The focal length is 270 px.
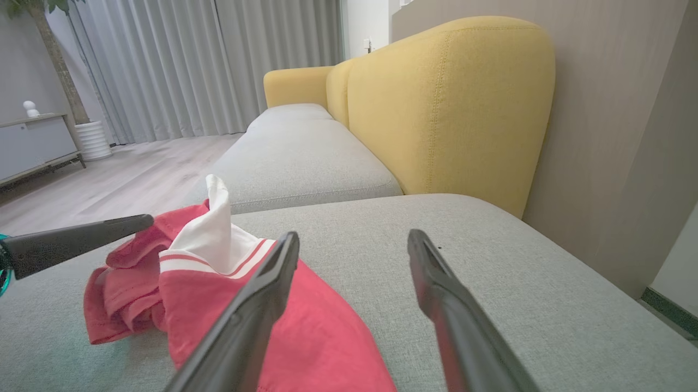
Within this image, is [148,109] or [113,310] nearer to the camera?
[113,310]

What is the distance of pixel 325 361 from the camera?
20.1 centimetres

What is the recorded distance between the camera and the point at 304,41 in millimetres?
3133

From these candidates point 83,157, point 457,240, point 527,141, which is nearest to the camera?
point 457,240

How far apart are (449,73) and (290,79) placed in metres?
2.38

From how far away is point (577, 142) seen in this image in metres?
0.54

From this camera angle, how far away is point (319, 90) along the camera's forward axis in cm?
257.5

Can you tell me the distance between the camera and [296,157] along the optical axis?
2.632ft

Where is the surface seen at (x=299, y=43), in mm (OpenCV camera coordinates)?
(-586, -2055, 3126)

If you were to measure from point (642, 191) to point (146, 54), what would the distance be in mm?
4032

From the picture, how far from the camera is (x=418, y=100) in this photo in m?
0.60

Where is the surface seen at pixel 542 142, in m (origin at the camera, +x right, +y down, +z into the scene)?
(0.455, -0.178, 0.624)

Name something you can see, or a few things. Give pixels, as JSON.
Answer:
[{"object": "garment", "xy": [218, 271]}]

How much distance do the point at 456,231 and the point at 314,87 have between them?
257.6 centimetres

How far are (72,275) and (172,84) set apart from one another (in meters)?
3.59

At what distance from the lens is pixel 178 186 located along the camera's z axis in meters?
1.73

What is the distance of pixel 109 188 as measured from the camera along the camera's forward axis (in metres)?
1.80

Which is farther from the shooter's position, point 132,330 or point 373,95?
point 373,95
